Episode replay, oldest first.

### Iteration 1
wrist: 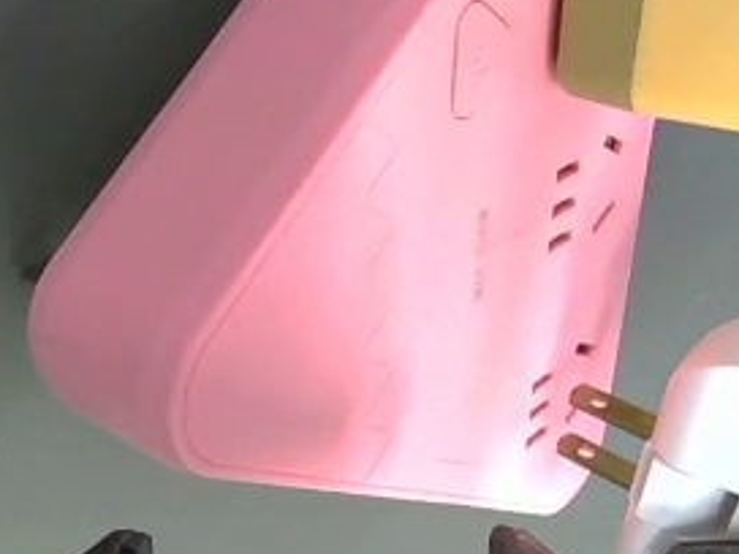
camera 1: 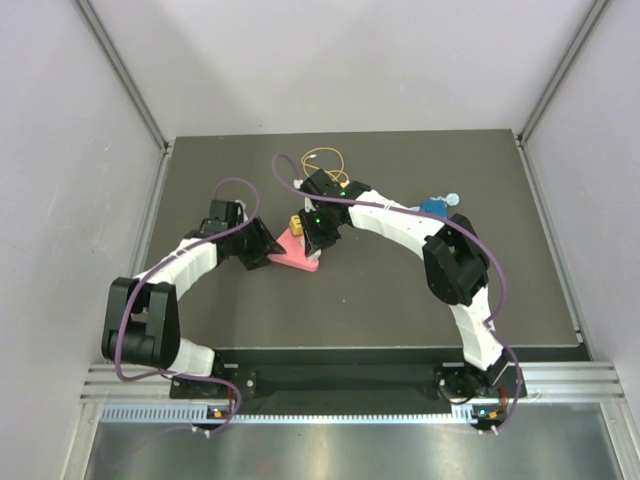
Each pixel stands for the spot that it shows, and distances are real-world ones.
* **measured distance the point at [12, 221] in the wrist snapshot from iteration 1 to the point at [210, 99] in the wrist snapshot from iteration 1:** 42mm.

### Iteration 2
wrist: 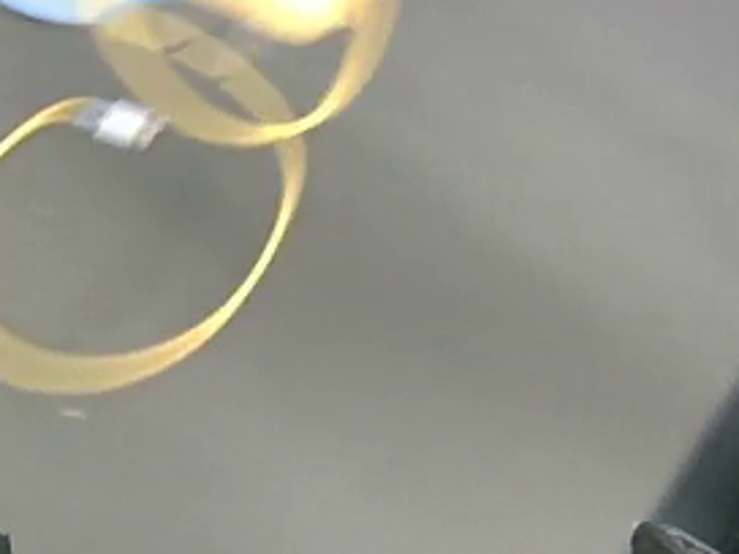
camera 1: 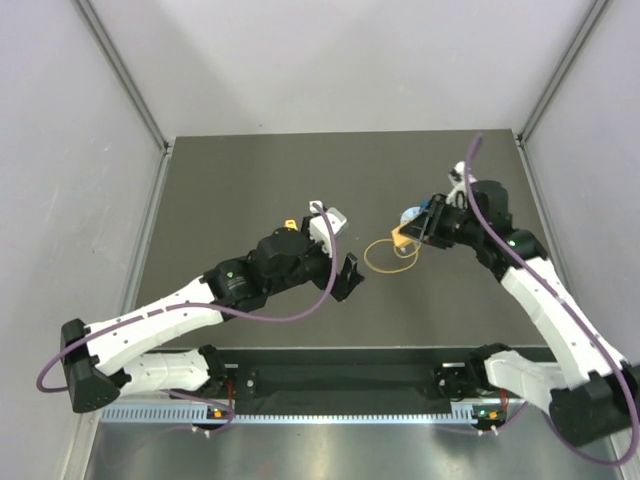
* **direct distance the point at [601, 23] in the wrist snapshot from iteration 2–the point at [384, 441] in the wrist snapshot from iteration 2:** 221mm.

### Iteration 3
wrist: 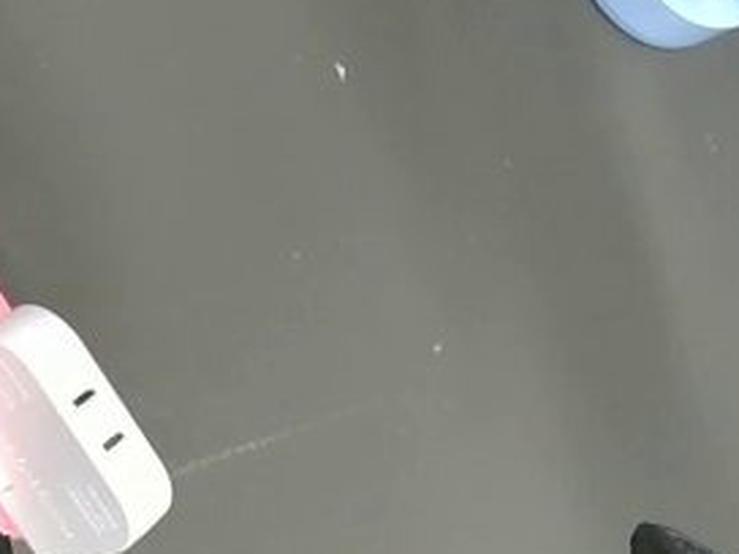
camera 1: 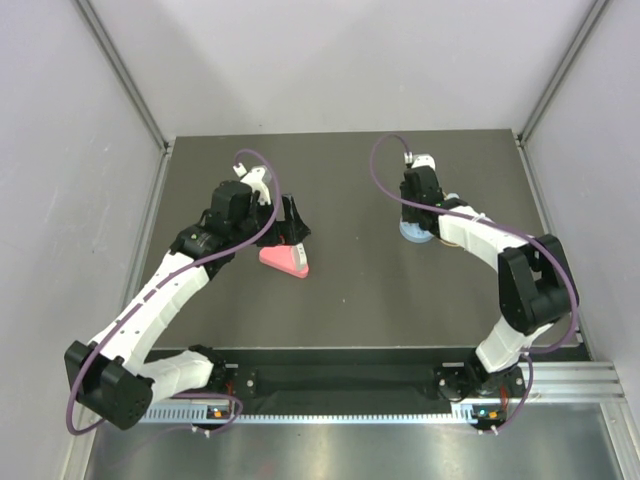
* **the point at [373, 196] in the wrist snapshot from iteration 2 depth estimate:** 435mm.
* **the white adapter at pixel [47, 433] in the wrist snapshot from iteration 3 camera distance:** 250mm.
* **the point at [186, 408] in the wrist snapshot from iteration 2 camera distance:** 384mm.
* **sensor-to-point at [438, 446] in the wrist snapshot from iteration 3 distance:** 398mm.
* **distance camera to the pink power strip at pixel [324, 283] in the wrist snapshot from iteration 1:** 139mm.
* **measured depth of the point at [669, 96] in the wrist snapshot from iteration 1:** 152mm.
